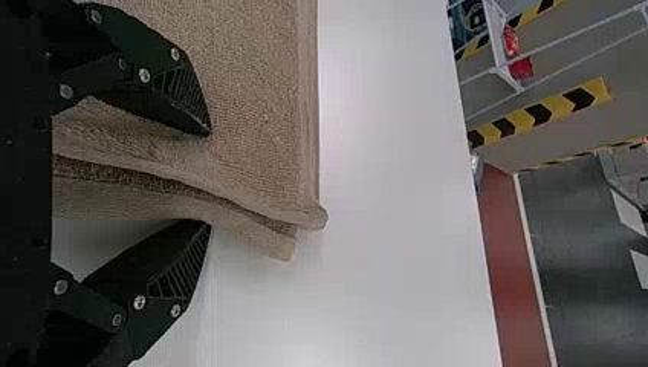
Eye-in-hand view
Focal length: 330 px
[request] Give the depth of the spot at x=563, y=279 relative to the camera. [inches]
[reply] 115.5 in.
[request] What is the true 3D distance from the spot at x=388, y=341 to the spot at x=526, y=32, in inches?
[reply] 90.3 in.
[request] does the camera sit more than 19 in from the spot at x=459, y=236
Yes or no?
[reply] No.
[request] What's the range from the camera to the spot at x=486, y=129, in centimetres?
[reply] 204.3 cm.
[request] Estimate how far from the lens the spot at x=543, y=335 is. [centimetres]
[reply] 239.9 cm.
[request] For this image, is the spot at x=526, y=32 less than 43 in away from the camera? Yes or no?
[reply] No.
